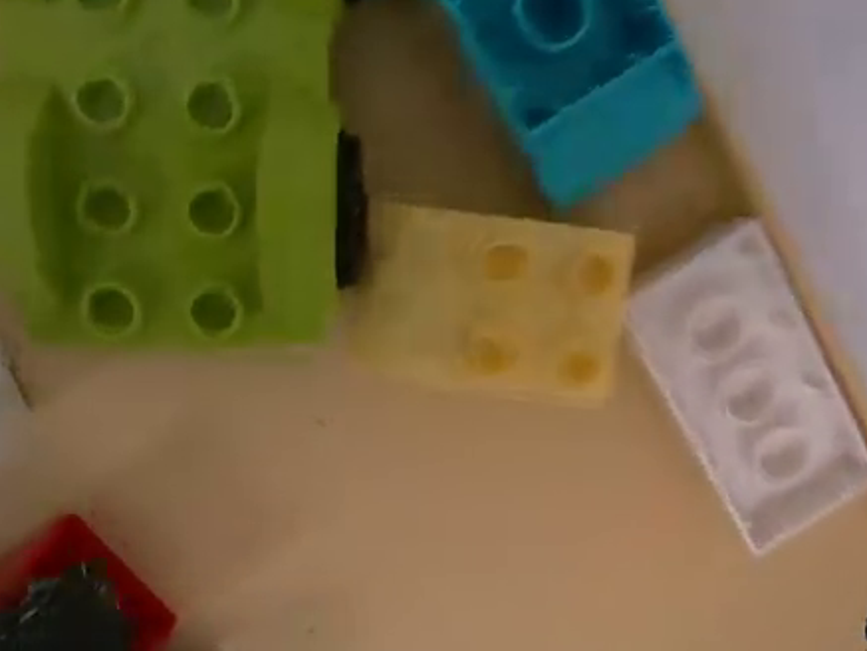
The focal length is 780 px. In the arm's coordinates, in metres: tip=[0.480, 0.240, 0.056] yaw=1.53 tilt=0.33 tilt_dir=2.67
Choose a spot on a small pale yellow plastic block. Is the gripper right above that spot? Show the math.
Small pale yellow plastic block: pixel (495, 306)
Spot straight below the gripper: (445, 446)
Gap right in the image ~ 0.008 m
Gap up in the image ~ 0.031 m
Image right, in the arm's axes = (cos(yaw), sin(yaw)) = (cos(1.53), sin(1.53)) = (0.041, 0.999)
Image up, in the arm's axes = (-sin(yaw), cos(yaw)) = (-0.999, 0.041)
Move = gap right * image right + gap up * image up = 0.008 * (0.041, 0.999) + 0.031 * (-0.999, 0.041) = (-0.031, 0.009) m
Goal = tip + move = (0.480, 0.240) + (-0.031, 0.009) = (0.449, 0.249) m
Distance to move = sqrt((-0.031)**2 + 0.009**2) = 0.032 m
Lined up (within 0.02 m)? 0.032 >= 0.02, so no
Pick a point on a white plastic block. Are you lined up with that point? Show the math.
White plastic block: pixel (752, 386)
Spot straight below the gripper: (445, 446)
Gap right in the image ~ 0.062 m
Gap up in the image ~ 0.013 m
Image right, in the arm's axes = (cos(yaw), sin(yaw)) = (cos(1.53), sin(1.53)) = (0.041, 0.999)
Image up, in the arm's axes = (-sin(yaw), cos(yaw)) = (-0.999, 0.041)
Move = gap right * image right + gap up * image up = 0.062 * (0.041, 0.999) + 0.013 * (-0.999, 0.041) = (-0.010, 0.062) m
Goal = tip + move = (0.480, 0.240) + (-0.010, 0.062) = (0.470, 0.302) m
Distance to move = sqrt((-0.010)**2 + 0.062**2) = 0.063 m
Lined up (within 0.02 m)? 0.063 >= 0.02, so no
